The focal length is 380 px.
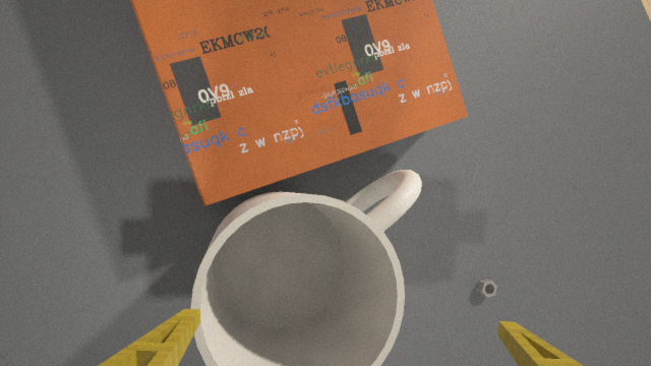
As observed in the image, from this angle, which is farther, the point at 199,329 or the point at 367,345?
the point at 367,345

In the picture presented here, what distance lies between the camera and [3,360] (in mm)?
183

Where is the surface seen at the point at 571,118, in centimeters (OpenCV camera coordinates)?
(16.6, -4.4, 25.9)

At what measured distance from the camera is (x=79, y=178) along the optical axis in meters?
0.192

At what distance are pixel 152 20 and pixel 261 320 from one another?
6.15 inches

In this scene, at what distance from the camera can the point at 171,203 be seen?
0.201 metres

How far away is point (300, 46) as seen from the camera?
18.5 centimetres

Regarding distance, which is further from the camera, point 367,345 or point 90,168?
point 90,168

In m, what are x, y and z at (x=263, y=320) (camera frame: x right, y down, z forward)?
(-0.033, 0.074, 0.207)

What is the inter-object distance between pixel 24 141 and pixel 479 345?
27.7 cm

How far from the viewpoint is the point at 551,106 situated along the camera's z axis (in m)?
0.256

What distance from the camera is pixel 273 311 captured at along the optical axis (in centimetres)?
20.8

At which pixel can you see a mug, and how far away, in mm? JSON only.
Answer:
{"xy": [304, 280], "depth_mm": 213}

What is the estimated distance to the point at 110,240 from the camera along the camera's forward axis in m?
0.194

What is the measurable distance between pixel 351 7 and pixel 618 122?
212 millimetres

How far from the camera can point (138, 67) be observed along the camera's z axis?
0.651ft

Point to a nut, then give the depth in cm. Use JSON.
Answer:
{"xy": [490, 290], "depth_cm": 24.1}

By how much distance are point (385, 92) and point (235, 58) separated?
74 mm
